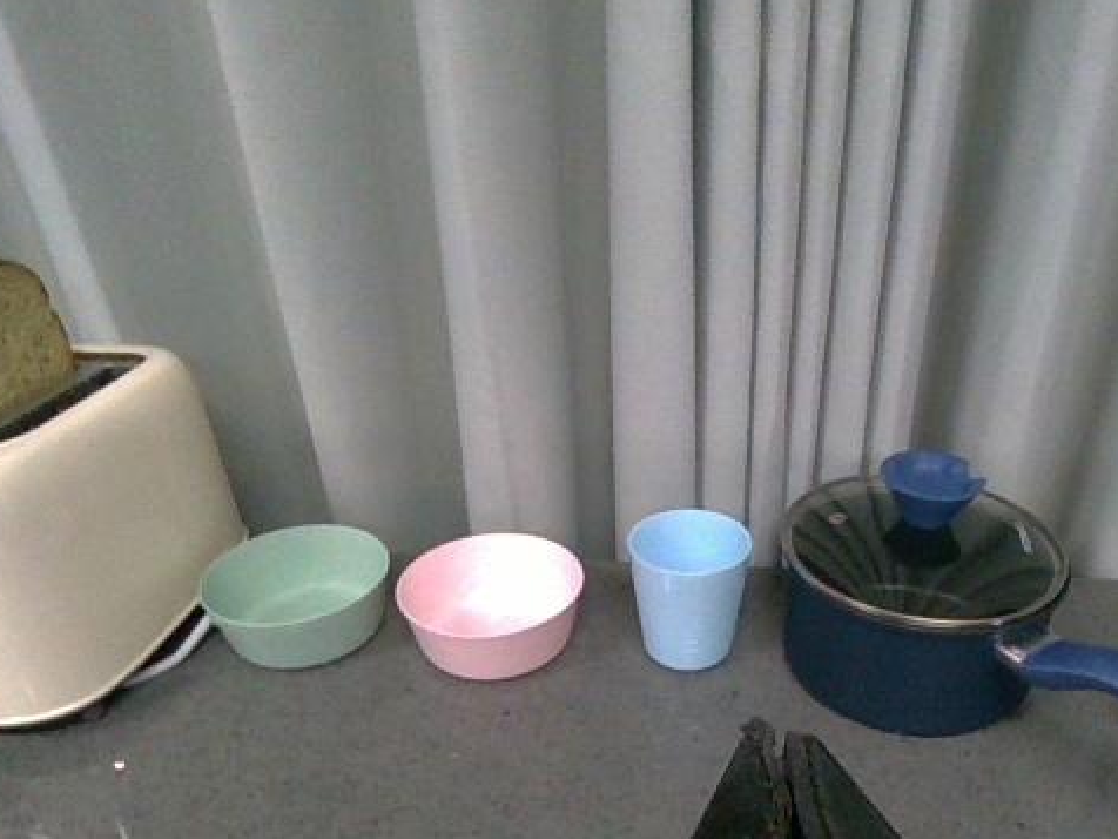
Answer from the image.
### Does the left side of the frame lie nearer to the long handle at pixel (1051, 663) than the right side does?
no

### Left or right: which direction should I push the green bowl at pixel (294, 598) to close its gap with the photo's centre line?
right

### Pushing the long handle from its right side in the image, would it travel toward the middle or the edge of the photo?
the middle

